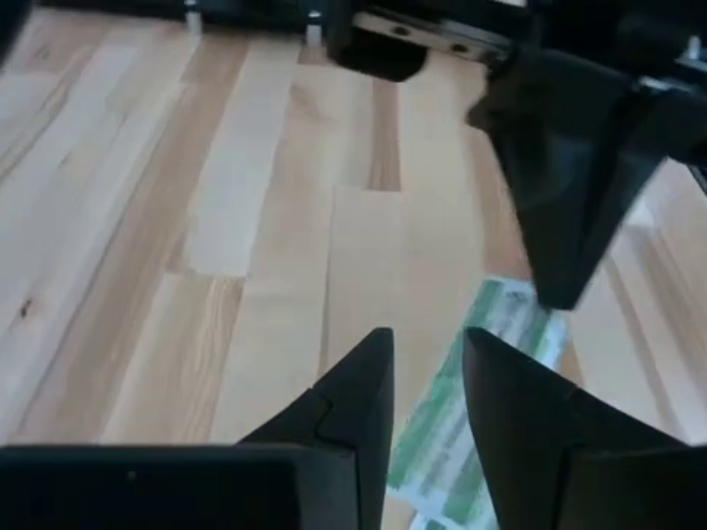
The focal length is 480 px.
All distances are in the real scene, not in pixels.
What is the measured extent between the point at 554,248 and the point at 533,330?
0.095 ft

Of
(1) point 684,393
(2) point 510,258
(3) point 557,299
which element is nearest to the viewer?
(3) point 557,299

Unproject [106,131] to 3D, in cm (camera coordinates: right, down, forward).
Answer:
(-17.0, -9.2, 34.3)

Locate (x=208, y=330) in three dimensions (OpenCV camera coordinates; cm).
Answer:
(-7.2, 3.3, 24.3)

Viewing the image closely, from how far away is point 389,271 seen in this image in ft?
0.898

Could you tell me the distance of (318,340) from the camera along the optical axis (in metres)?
0.242

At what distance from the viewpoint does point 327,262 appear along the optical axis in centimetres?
27.5

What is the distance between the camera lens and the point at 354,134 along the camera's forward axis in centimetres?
35.8

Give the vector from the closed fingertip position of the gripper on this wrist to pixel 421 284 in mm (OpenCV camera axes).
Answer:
(21, -9, 161)

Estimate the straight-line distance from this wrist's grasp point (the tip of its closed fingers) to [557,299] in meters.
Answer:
0.072

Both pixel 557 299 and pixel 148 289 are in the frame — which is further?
pixel 148 289

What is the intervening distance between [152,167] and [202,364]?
6.11 inches

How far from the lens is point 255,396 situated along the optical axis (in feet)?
0.727

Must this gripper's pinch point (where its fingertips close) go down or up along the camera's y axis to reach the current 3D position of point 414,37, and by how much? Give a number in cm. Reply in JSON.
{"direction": "up", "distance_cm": 9.7}

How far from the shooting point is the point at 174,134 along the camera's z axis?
1.132 ft

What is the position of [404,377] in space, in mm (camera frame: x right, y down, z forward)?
(25, 55, 231)

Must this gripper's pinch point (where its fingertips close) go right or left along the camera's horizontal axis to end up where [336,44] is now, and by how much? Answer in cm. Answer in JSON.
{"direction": "left", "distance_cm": 2.4}

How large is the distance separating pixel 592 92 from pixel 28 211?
30.2 cm

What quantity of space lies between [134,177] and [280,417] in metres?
0.290

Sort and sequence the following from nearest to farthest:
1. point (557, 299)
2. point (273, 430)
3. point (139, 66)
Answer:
point (273, 430), point (557, 299), point (139, 66)

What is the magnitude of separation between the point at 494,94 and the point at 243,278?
16.3 cm

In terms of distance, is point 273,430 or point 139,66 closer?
point 273,430

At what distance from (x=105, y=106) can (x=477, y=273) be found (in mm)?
294

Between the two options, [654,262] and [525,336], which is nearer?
[525,336]

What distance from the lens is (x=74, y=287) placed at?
25.6 centimetres

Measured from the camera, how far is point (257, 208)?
301mm

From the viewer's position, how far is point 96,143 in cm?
33.4
